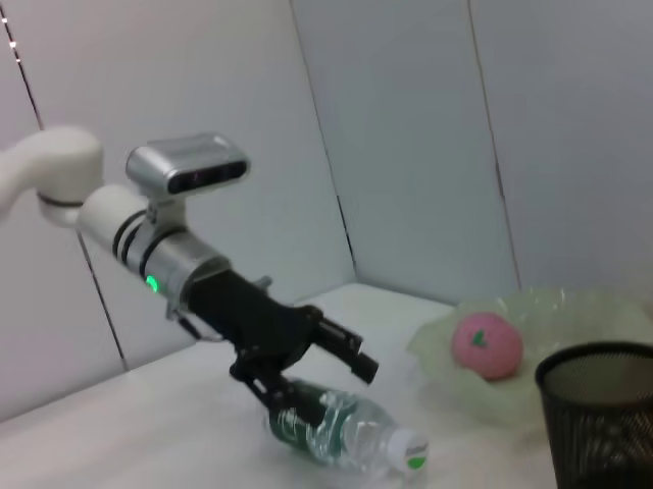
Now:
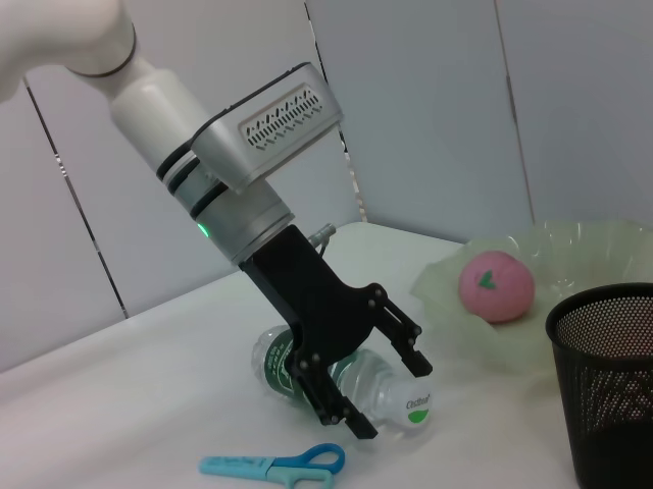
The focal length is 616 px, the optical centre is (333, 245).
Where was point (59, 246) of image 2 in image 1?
[67, 298]
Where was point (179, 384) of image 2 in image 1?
[181, 434]
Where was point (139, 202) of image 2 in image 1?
hidden
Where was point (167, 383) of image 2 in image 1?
[170, 433]
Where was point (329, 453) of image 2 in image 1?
out of view
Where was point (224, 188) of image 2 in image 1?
moved
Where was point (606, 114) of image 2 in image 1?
[586, 190]
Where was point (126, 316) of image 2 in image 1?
[125, 369]
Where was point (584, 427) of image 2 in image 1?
[571, 468]
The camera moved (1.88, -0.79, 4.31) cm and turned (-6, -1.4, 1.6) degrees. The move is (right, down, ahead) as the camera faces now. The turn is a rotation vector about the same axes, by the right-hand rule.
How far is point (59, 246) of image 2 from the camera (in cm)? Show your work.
In image 1: (67, 298)
Lens distortion: small
Corrected for the turn = (67, 298) rotated by (6, 1.4, -1.6) degrees = (86, 240)
Disparity in x = 86 - 59 = 27 px
Pixels from centre = 86 - 333 = -247 px
Depth = (focal length * move right - pixels from centre * move ahead) / disparity = (616 * 1.88 - (-247) * 4.31) / 27 = (1158.08 - (-1064.57)) / 27 = 2222.65 / 27 = 82.3 cm
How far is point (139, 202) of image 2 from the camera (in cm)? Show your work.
In image 1: hidden, so can't triangulate
Depth by eye ~ 84.7 cm
